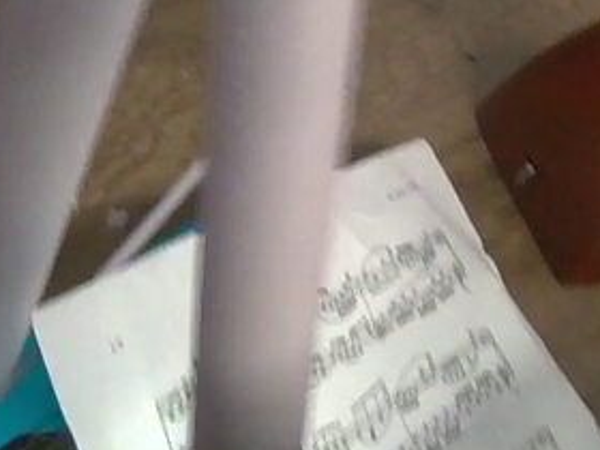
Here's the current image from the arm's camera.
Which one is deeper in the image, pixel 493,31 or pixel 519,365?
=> Pixel 493,31
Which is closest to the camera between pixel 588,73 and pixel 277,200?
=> Pixel 277,200
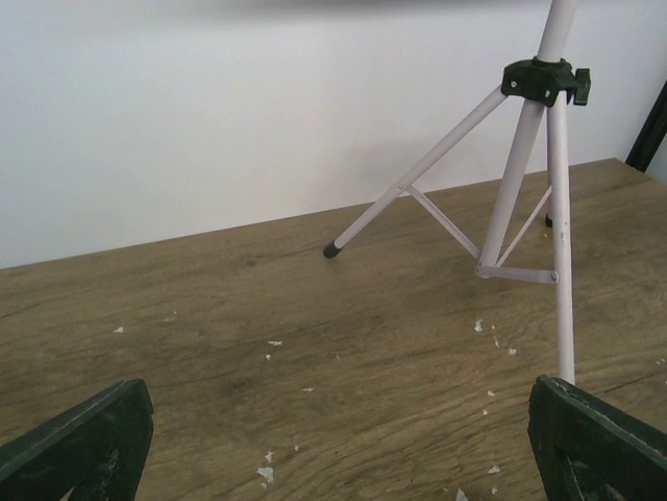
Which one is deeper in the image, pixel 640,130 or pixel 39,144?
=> Pixel 640,130
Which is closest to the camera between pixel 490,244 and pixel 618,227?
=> Pixel 490,244
